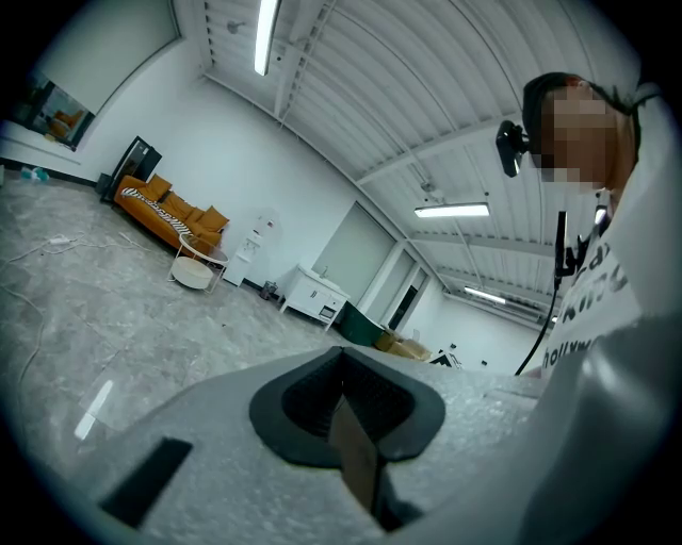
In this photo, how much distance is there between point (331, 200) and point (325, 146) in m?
1.061

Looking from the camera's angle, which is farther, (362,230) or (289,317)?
(362,230)

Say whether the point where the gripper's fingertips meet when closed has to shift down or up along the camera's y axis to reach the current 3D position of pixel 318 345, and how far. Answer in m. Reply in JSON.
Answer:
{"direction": "down", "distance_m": 1.055}

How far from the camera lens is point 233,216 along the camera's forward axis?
7.756 ft

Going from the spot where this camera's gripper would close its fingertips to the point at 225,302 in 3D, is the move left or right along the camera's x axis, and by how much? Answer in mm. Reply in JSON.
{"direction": "left", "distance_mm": 1418}

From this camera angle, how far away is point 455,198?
2102mm

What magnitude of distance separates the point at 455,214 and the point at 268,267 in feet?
10.405

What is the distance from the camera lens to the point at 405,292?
14.709ft

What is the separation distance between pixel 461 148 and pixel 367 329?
330.4 cm

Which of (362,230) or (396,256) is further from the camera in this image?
(396,256)

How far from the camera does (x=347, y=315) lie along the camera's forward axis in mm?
3246

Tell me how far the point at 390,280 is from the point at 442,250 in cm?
160.4

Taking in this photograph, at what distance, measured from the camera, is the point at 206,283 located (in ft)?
5.045

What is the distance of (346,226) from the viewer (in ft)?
11.076

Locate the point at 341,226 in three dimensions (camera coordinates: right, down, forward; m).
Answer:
(0.000, -0.911, 3.319)

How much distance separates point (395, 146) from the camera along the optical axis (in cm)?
191.4

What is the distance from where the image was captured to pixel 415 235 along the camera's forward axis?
381.2 centimetres

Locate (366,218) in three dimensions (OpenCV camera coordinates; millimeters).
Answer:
(561, -1159, 3560)

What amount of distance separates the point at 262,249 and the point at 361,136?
2.492 meters

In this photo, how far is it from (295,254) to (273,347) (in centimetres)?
180.9

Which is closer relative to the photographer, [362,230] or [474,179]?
[474,179]

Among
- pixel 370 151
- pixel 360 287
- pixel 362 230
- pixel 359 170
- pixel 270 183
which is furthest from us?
pixel 360 287

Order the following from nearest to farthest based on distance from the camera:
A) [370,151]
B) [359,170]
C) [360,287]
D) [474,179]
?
[474,179], [370,151], [359,170], [360,287]

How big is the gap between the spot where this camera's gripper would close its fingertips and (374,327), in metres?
3.345

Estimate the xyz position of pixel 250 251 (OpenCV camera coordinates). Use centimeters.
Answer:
(-142.4, -27.5, 232.4)

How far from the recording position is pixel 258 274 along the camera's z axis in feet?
8.874

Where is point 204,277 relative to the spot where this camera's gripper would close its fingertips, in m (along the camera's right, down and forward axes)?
(-1.573, 0.040, 1.391)
